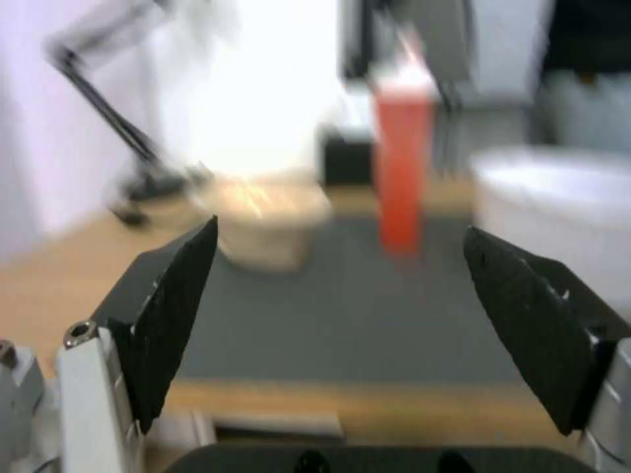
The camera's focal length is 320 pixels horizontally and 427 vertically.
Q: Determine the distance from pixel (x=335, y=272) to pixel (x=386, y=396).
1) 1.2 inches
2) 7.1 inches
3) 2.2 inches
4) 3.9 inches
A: 2
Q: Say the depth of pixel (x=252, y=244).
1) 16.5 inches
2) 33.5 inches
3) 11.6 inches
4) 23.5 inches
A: 1
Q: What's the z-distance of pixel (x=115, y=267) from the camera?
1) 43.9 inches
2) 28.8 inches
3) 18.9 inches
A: 3
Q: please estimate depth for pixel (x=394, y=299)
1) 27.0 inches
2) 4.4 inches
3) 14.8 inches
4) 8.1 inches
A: 3
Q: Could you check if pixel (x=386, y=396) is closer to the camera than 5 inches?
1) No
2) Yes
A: 1
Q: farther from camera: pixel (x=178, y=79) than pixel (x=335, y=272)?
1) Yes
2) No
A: 1
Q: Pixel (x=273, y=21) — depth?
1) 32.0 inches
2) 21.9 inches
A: 1
